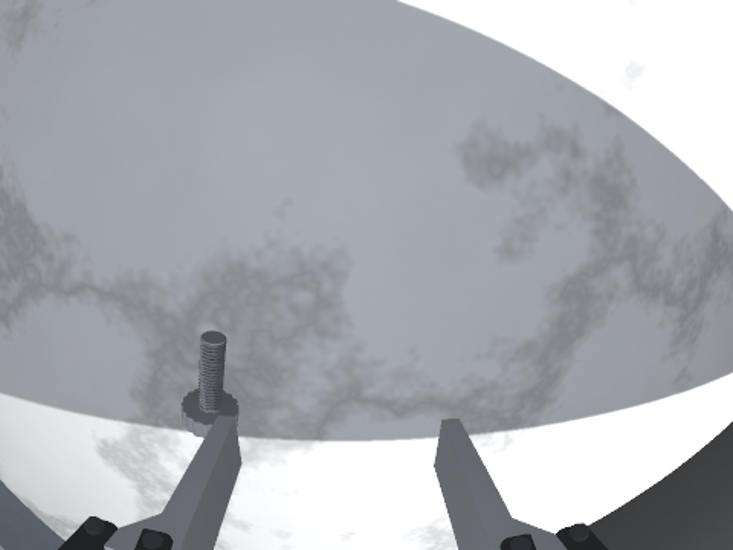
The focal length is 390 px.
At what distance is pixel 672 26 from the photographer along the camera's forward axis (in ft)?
0.425

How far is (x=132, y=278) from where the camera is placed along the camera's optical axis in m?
0.160

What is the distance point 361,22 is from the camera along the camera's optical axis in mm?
131

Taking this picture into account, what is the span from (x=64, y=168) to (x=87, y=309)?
0.242 feet

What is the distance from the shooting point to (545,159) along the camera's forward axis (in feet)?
0.501

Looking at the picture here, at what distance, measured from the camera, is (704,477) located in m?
0.343

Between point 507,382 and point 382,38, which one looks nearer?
point 382,38

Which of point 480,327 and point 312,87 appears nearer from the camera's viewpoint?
point 312,87

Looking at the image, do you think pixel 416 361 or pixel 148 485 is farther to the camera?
pixel 148 485

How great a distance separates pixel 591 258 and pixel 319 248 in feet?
0.431

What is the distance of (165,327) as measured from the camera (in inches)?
6.68

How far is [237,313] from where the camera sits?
6.65 inches

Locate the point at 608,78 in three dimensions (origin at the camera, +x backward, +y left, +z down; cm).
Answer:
(-14.0, -11.5, -9.0)

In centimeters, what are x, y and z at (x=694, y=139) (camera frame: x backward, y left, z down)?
(-15.0, -18.1, -7.3)

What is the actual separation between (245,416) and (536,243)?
0.169m

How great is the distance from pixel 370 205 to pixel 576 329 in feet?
0.411

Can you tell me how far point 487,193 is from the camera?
15.7 centimetres
